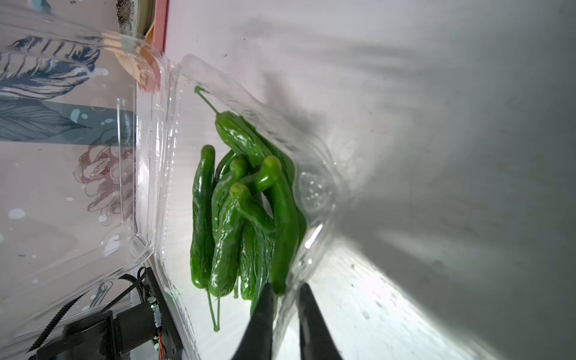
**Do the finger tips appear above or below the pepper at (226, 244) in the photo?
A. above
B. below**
B. below

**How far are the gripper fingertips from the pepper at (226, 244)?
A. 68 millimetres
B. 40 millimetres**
B. 40 millimetres

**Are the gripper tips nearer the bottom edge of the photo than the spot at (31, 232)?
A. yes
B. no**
A. yes

